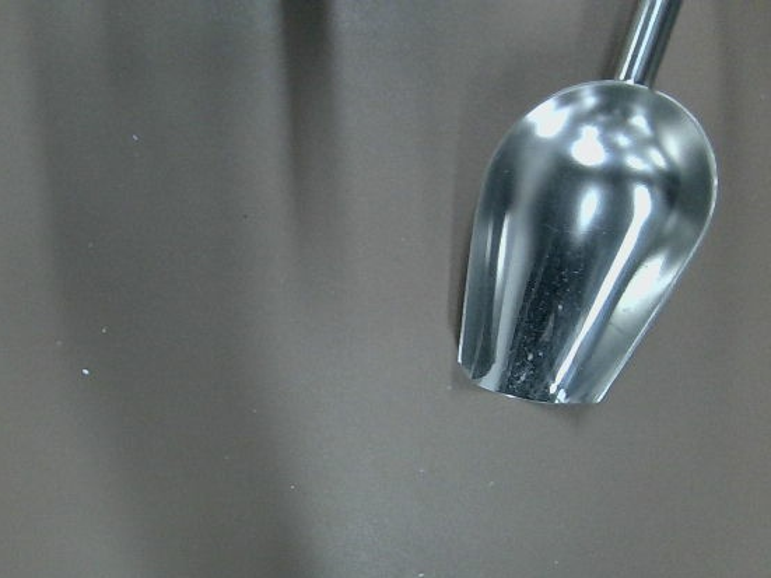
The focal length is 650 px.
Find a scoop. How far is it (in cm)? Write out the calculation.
Position in the image: (598, 196)
Endpoints: (499, 145), (689, 258)
Size in the image = sqrt((689 - 499)**2 + (258 - 145)**2) = 221 px
Physical size ~ 9.7 cm
Depth = focal length * physical size / size in the image = 650 * 9.7 / 221 = 28.5 cm
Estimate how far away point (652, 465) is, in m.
0.33
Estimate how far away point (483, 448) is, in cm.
32.6
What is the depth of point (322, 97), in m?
0.31
